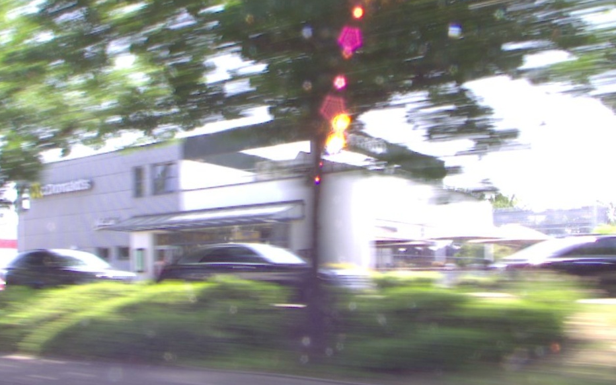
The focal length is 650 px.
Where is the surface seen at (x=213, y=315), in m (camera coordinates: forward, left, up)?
(11.13, 1.66, -2.06)

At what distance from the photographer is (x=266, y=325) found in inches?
445

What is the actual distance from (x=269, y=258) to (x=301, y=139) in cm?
505

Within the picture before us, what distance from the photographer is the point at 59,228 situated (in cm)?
3979

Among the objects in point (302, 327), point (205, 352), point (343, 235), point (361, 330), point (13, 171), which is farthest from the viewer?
point (343, 235)

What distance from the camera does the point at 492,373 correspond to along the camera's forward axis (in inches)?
331

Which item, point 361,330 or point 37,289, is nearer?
point 361,330

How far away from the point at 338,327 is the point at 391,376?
1.19 m

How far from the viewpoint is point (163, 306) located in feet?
40.2

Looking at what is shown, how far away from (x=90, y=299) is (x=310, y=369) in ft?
19.9

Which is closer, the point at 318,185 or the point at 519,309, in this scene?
the point at 318,185

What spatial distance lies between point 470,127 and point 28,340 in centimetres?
853

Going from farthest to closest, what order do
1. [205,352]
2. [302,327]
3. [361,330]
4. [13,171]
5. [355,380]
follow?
[13,171], [361,330], [205,352], [302,327], [355,380]

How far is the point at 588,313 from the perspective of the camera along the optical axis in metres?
11.5

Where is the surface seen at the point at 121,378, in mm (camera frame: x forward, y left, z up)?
(8515, 2531, -2423)

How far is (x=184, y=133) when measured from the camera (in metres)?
12.1

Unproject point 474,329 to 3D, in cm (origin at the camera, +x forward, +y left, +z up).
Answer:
(1003, -259, -204)

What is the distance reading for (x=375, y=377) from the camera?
27.5 ft

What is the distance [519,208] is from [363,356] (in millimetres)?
58204

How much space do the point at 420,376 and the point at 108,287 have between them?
26.6 feet

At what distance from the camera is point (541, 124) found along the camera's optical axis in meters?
9.90

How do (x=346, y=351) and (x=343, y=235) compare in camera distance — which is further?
(x=343, y=235)

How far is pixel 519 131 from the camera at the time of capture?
10186 mm
